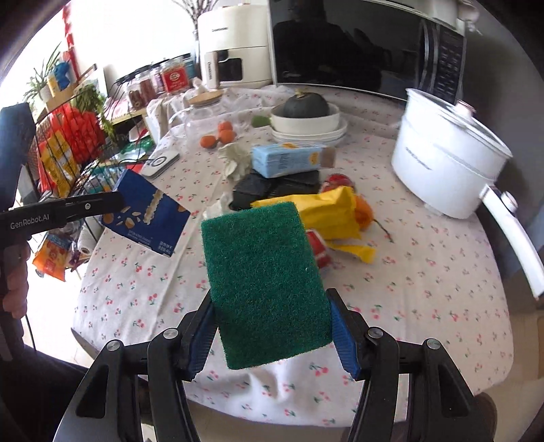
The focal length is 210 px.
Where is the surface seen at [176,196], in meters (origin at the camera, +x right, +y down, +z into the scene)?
(-0.180, -0.081, 0.357)

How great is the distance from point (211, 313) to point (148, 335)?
188 mm

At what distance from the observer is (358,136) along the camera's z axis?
44.1 cm

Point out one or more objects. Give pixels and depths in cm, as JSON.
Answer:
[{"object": "green-and-yellow rectangular sponge", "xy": [265, 285], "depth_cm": 10.4}, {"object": "cherry-print tablecloth", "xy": [425, 271], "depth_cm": 22.8}]

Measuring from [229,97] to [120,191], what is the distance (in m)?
0.479

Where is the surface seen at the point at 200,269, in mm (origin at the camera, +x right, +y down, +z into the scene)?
(-96, 40, 264)

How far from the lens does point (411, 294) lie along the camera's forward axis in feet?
0.691

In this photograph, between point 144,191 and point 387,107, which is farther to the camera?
point 387,107

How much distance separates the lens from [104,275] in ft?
0.856

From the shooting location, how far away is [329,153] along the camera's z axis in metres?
0.290

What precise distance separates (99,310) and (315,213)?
340 millimetres

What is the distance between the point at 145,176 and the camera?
397 millimetres

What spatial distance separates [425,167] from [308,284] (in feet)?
1.015

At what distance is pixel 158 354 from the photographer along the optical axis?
0.200 feet

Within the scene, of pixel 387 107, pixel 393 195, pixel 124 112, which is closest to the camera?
pixel 393 195

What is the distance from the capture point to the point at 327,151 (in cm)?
28.7

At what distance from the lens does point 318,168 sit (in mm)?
296

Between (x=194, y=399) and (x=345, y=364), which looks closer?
(x=345, y=364)
